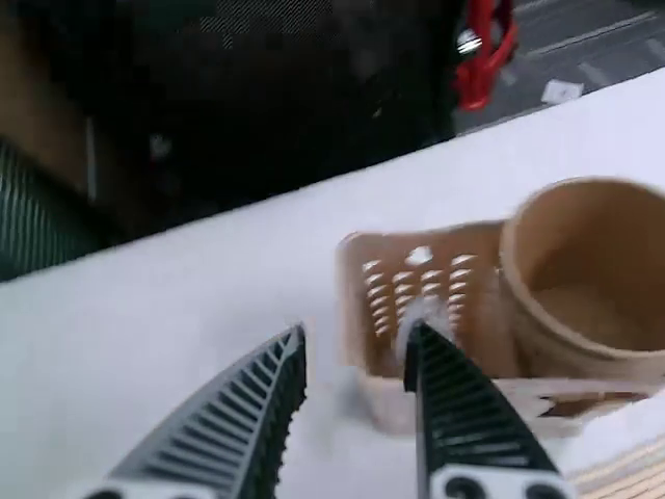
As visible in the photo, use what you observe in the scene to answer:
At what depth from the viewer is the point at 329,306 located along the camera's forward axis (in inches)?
14.39

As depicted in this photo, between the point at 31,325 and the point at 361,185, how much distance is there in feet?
0.964

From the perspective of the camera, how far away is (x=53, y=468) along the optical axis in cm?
33.3

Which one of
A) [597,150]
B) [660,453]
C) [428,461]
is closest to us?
[428,461]

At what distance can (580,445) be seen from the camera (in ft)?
0.960

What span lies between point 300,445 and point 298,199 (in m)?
0.195

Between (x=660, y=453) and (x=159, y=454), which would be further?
(x=660, y=453)

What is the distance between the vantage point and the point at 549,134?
16.10 inches

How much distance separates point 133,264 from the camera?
0.398m

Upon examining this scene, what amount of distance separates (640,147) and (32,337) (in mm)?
522

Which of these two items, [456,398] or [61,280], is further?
[61,280]

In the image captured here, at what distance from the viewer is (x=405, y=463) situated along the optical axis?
0.312m

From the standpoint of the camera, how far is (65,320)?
383 mm

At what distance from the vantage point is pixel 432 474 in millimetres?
82

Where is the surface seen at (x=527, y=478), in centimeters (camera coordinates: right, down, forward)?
(3.4, 3.9, 7.9)

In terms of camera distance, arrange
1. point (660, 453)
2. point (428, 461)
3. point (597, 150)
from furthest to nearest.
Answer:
point (597, 150), point (660, 453), point (428, 461)

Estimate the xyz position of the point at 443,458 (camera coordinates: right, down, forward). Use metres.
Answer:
(0.022, 0.039, 0.086)

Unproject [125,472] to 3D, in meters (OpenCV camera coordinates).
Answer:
(-0.035, 0.041, 0.084)

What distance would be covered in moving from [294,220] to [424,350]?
0.289m

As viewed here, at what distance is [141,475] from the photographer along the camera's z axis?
83 mm

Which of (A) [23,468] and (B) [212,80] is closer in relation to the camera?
(A) [23,468]

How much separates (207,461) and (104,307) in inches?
13.21

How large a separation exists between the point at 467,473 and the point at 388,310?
0.742ft
